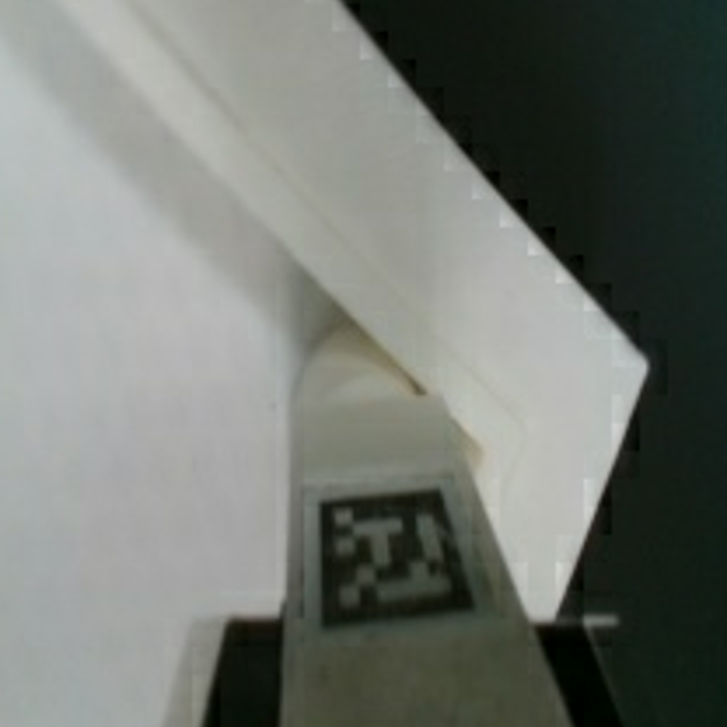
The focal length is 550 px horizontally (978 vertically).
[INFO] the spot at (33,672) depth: 14.0 centimetres
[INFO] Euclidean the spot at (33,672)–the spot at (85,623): 1.5 centimetres
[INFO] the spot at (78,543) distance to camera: 13.6 centimetres
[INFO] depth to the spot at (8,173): 12.1 centimetres
